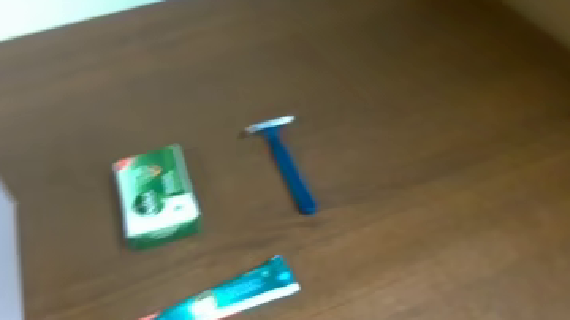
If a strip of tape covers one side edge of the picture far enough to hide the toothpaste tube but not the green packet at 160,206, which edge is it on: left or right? right
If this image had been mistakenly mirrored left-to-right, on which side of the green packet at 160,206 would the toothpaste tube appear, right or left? left
